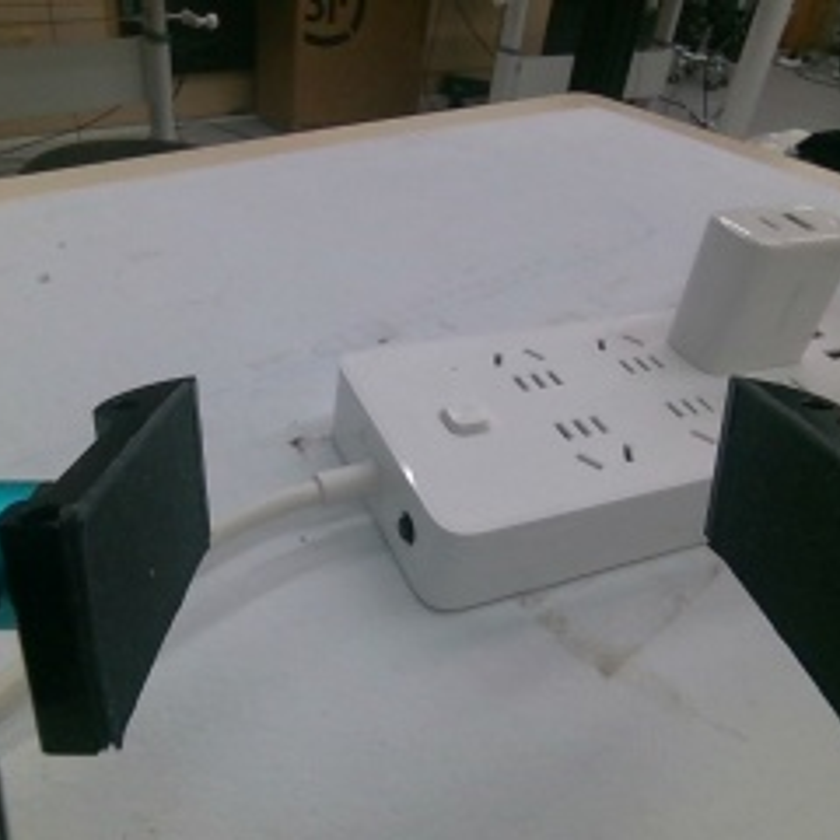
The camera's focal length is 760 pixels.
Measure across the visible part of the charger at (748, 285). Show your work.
Real size ≈ 4.8 cm
Opposite edges: (695, 266), (824, 312)
Size in the image = √((824 − 695)² + (312 − 266)²) = 137 px
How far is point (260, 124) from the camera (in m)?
2.624
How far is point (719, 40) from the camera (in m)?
3.001
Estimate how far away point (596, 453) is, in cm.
21.8
